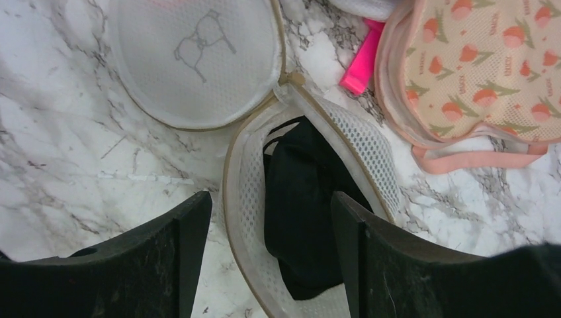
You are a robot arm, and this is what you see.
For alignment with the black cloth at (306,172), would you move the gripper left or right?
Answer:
right
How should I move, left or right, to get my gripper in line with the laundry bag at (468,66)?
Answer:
right
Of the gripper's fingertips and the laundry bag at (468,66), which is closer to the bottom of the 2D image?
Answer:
The gripper's fingertips.
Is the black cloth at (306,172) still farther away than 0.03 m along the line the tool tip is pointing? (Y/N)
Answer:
Y.
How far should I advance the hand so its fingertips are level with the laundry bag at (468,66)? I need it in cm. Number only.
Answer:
20.0
